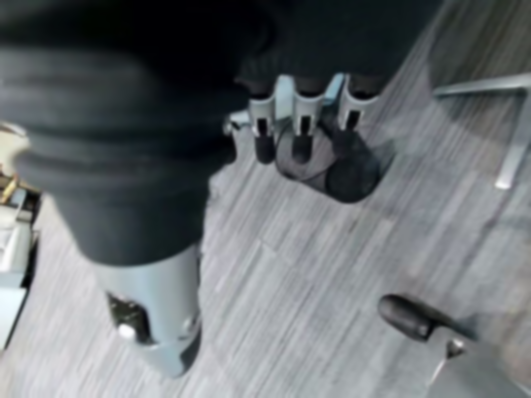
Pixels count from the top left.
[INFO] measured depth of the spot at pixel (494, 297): 50.8 cm
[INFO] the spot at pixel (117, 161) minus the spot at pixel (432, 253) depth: -53.8 cm
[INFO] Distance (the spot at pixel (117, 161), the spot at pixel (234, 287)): 96.6 cm
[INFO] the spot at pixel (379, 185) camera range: 70.5 cm
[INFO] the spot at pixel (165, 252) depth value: 7.1 cm
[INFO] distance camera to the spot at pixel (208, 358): 96.9 cm
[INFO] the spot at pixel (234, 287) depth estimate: 97.0 cm
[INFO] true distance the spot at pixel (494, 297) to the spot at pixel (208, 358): 88.7 cm
